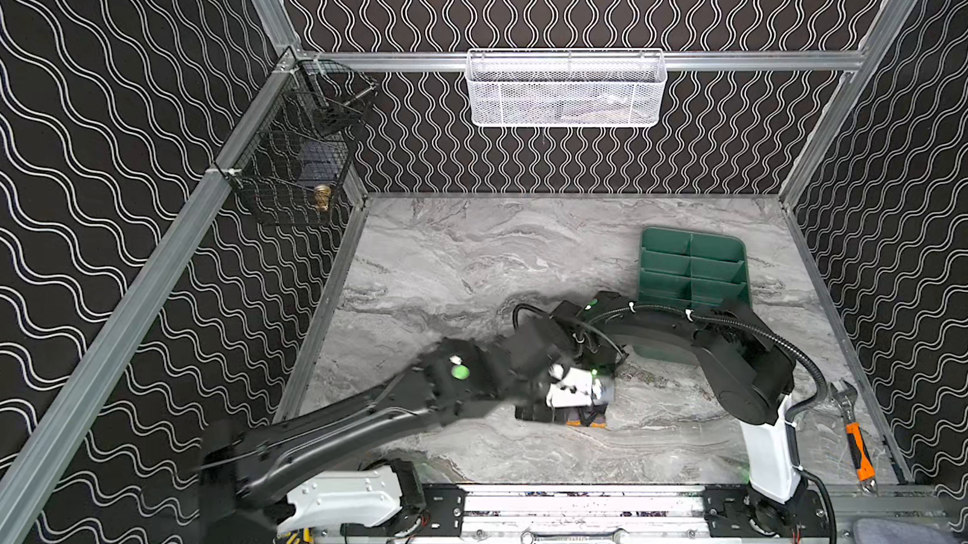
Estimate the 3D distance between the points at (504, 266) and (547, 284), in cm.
11.7
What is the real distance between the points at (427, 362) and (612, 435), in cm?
48.7
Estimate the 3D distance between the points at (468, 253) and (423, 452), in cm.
45.9
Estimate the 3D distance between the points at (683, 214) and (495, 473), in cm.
77.1
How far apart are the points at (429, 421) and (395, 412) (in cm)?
3.5
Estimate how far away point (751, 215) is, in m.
1.194
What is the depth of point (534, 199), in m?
1.235
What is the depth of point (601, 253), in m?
1.110
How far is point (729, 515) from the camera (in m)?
0.747
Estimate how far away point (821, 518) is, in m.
0.749
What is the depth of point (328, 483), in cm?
54.1
